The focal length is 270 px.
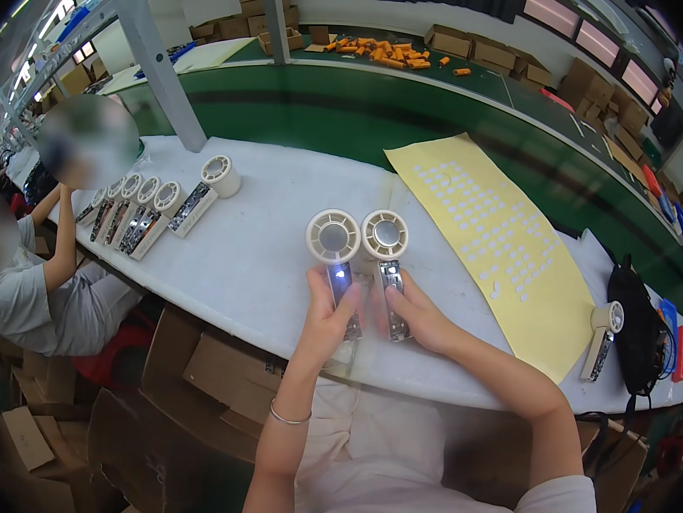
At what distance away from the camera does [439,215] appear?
1.310ft

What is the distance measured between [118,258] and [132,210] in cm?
9.8

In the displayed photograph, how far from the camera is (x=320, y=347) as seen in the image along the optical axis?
0.268 metres

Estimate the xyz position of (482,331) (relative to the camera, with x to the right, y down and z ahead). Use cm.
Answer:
(20.0, 10.5, 32.7)

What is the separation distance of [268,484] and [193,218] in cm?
41.5

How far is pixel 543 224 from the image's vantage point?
0.396 metres

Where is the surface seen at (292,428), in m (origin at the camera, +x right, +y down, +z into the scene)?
(-0.060, 0.215, 0.277)

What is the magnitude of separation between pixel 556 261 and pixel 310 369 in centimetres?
45.0

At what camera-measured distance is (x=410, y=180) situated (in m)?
0.429

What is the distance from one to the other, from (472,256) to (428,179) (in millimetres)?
154

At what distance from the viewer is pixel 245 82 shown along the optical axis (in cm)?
77.3

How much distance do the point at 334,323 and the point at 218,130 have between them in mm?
1098

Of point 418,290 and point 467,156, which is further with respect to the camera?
point 467,156

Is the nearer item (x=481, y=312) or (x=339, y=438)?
(x=481, y=312)

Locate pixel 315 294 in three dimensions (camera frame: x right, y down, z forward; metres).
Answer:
(-0.029, 0.041, 0.286)

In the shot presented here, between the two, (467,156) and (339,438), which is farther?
(467,156)

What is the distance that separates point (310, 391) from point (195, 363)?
2.742 feet

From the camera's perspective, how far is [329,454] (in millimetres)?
369

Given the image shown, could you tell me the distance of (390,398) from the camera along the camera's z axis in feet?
1.585

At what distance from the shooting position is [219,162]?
38.0 centimetres

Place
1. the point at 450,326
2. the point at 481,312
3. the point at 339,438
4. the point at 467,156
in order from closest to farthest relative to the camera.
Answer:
the point at 450,326
the point at 481,312
the point at 339,438
the point at 467,156

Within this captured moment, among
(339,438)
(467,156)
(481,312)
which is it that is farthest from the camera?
(467,156)

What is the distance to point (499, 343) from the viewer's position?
31.8cm
